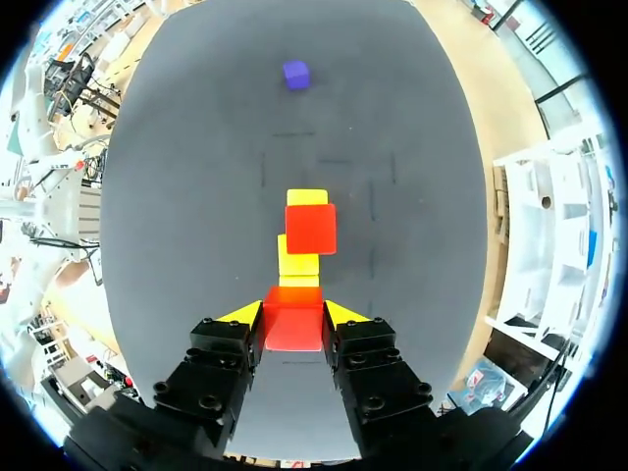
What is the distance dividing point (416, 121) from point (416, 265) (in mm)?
203

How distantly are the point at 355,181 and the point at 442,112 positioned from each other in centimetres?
20.2

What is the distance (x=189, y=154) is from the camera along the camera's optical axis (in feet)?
0.805

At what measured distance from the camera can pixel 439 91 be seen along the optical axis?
23.1cm

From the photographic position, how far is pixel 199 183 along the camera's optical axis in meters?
0.245

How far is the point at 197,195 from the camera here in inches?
9.67

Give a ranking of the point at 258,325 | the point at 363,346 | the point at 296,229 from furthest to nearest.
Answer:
the point at 296,229 → the point at 258,325 → the point at 363,346

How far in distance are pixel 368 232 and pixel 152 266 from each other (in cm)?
30.7

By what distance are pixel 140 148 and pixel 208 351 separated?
34.6cm

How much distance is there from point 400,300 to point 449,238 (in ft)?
0.365

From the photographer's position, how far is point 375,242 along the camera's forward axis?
0.240 m

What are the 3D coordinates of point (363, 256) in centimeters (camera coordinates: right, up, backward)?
(7.5, -3.3, -24.1)

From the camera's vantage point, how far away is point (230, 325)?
0.072 m

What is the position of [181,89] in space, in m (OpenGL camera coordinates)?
(-0.199, 0.232, -0.244)

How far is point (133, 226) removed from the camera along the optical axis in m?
0.250

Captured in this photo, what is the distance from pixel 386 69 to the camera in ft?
0.768

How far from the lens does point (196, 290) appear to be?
0.812 feet

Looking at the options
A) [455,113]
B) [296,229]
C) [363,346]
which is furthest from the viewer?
[455,113]

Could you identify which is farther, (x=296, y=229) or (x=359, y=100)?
(x=359, y=100)

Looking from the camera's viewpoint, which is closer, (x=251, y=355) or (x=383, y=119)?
(x=251, y=355)

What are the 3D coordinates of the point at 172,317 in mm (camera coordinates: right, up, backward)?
(-195, -134, -250)

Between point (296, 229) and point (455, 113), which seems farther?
point (455, 113)

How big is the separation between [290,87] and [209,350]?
29.4 centimetres
